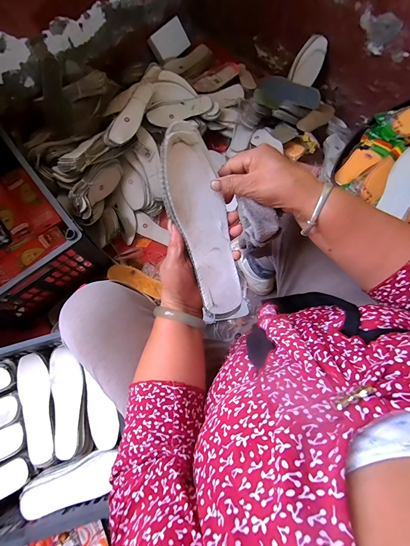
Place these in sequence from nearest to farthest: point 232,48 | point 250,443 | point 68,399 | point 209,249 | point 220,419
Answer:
point 250,443 → point 220,419 → point 209,249 → point 68,399 → point 232,48

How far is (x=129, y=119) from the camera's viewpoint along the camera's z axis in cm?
79.0

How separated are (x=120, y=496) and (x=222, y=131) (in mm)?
1005

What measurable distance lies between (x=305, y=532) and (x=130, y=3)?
53.33 inches

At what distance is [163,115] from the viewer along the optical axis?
0.862m

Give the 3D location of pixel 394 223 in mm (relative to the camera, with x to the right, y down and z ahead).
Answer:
(210, -55, 294)

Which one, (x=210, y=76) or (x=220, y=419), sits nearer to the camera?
(x=220, y=419)

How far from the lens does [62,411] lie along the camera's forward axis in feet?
1.872

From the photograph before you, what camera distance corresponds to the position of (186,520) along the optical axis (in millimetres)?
203

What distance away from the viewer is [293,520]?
148 mm

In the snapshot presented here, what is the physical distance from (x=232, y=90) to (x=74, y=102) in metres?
0.531

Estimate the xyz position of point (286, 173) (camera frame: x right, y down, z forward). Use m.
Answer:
(0.088, -0.108, 0.286)

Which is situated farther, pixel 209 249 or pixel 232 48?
pixel 232 48

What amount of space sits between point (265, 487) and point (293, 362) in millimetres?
108

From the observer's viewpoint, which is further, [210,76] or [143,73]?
[210,76]

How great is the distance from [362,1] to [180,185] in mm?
922

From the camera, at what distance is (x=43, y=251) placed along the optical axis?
0.795m

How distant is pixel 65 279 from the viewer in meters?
0.744

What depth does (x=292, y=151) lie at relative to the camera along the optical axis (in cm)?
81.6

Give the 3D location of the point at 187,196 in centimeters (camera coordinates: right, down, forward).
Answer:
(-2.2, -9.4, 32.8)

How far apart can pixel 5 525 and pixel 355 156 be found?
110.7 cm

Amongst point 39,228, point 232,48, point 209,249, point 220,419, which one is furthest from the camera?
point 232,48

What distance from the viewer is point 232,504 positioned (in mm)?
183
